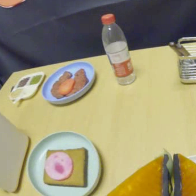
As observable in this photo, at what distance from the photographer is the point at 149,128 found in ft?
1.319

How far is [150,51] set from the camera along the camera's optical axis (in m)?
0.640

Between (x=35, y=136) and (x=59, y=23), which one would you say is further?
(x=59, y=23)

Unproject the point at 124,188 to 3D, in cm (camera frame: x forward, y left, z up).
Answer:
(9.8, -0.9, -6.2)

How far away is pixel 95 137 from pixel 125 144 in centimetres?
8.3

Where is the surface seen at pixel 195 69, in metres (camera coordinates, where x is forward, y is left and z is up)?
(0.423, -0.253, 0.085)

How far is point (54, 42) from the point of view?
0.852 m

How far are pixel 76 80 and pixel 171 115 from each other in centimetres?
34.4

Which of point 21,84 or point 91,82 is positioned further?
point 21,84

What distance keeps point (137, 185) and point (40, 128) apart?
49.0 centimetres

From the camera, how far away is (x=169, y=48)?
0.618m

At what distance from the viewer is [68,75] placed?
67.1cm

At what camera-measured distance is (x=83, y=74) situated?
0.638 metres

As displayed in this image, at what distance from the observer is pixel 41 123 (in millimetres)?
557

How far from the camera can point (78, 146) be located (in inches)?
16.51

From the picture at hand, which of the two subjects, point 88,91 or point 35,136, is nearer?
point 35,136

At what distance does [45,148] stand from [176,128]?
1.100ft
